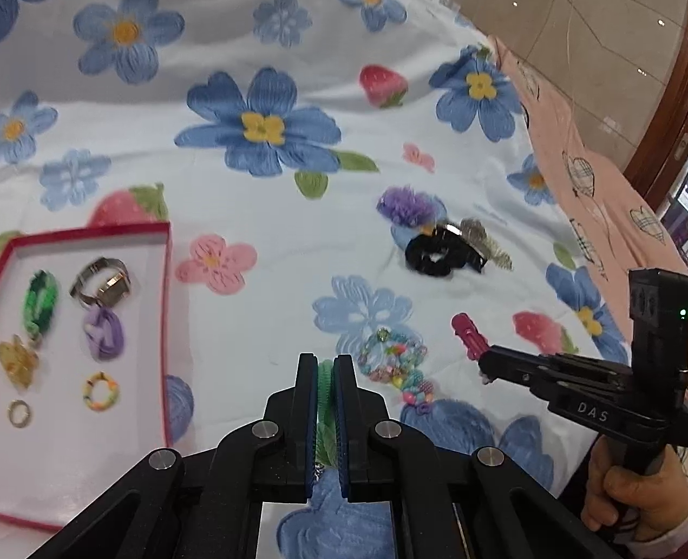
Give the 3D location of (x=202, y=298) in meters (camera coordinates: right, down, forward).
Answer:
(-0.130, 0.018, 0.287)

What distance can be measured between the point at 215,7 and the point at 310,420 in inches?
23.64

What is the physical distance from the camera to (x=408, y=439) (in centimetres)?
7.6

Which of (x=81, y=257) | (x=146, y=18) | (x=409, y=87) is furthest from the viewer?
(x=409, y=87)

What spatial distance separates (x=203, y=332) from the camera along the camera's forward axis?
26.4cm

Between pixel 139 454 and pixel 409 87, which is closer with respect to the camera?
pixel 139 454

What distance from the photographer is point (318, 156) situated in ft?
1.683

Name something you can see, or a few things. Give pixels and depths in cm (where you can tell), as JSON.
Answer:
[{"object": "green scrunchie", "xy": [38, 303], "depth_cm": 21.8}, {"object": "purple tie", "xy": [103, 335]}, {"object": "red-rimmed jewelry box", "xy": [158, 313]}, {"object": "colourful bead bracelet", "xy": [394, 356]}, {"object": "watch", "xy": [103, 281]}, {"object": "yellow clip", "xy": [17, 360]}]

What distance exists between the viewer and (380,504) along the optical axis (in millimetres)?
195

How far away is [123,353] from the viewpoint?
0.226m

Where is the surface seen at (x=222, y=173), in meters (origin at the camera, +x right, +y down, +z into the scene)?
(-0.159, -0.141, 0.407)

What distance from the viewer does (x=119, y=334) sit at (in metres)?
0.234

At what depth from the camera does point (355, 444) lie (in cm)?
7.4

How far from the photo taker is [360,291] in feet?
1.138

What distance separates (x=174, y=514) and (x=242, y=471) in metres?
0.020

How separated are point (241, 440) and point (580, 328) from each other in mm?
523

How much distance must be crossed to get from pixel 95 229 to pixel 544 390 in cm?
41.9

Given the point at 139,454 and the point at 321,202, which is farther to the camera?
the point at 321,202
